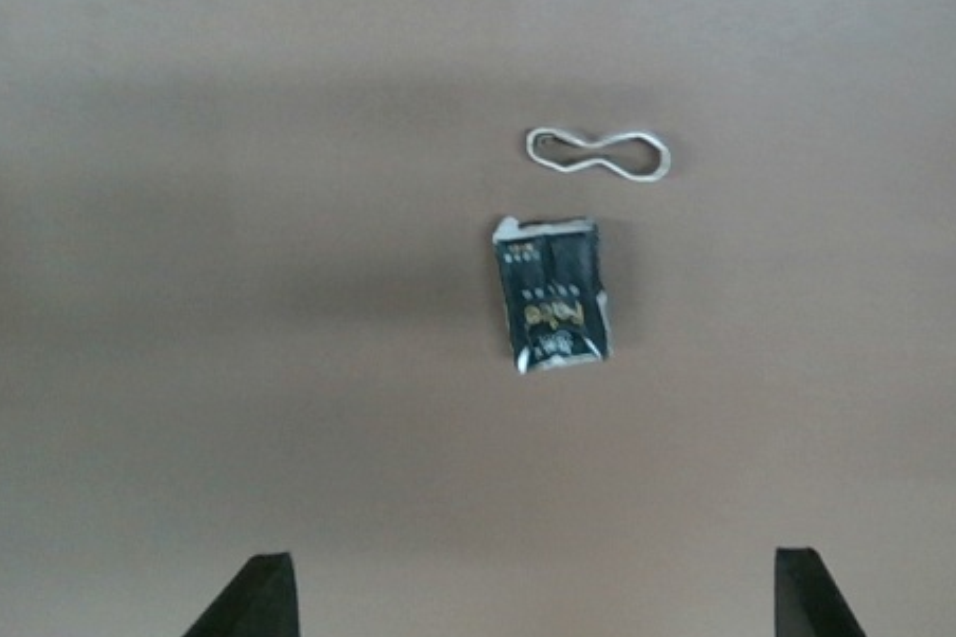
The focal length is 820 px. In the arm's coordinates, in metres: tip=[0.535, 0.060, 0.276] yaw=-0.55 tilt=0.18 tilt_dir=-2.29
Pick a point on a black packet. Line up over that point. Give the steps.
Black packet: at (546, 259)
Where the gripper would land: (579, 238)
Error right in the picture ≈ -0.016 m
Error up in the picture ≈ -0.010 m
Picture right, in the arm's axes = (cos(yaw), sin(yaw)) = (cos(-0.55), sin(-0.55)) = (0.853, -0.523)
Picture up, in the arm's axes = (-sin(yaw), cos(yaw)) = (0.523, 0.853)
Move = error right × picture right + error up × picture up = -0.016 × (0.853, -0.523) + (-0.010) × (0.523, 0.853) = (-0.019, 0.000) m
New position = tip + move = (0.535, 0.060) + (-0.019, 0.000) = (0.516, 0.060) m
Length of the move = √((-0.019)² + 0.000²) = 0.019 m
Lined up already (within 0.02 m)? 0.019 < 0.02, so yes
